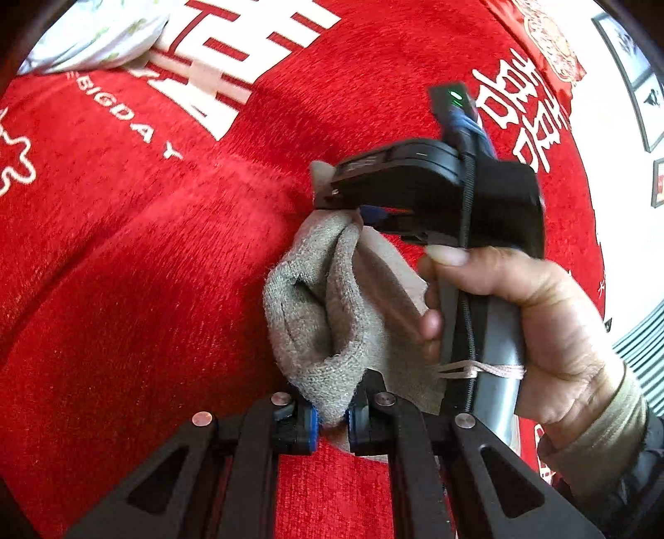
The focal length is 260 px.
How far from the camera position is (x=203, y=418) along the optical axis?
65mm

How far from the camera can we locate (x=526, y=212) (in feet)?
0.234

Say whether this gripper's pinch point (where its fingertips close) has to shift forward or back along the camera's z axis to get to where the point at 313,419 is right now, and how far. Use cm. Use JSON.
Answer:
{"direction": "back", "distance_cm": 5.6}

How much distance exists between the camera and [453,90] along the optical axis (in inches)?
4.45

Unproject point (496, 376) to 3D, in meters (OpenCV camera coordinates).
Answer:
(0.069, 0.039, 0.087)

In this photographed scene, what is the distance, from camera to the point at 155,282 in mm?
115

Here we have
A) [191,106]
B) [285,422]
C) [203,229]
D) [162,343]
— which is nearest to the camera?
[285,422]

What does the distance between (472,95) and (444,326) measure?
0.417 meters

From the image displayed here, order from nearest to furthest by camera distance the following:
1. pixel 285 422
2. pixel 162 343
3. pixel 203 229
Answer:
pixel 285 422, pixel 162 343, pixel 203 229

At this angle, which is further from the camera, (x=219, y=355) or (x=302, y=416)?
(x=219, y=355)

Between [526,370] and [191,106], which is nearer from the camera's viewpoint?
[526,370]

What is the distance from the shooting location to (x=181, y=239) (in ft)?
0.483

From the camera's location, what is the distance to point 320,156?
0.326 meters

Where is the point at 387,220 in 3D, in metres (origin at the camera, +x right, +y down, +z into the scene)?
(0.043, -0.050, 0.197)

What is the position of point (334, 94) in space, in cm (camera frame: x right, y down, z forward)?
(0.0, -25.6, 27.9)

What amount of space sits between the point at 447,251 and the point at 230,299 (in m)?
0.116

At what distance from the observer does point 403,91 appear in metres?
0.287

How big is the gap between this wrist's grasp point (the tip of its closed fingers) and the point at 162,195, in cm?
18.9

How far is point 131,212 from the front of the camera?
0.140m

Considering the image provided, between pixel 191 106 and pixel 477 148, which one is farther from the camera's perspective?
pixel 191 106

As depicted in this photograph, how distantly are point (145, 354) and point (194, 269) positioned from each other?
63 millimetres

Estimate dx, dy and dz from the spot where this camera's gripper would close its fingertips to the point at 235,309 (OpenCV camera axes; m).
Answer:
(-0.055, -0.020, 0.006)

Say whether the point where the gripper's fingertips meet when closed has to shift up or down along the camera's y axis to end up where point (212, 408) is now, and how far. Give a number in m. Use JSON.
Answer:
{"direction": "down", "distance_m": 0.020}

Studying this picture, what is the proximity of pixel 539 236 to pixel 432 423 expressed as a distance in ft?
0.255

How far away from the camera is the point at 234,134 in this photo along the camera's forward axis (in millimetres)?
310

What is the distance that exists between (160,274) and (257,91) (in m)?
0.294

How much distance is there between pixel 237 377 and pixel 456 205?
0.127 meters
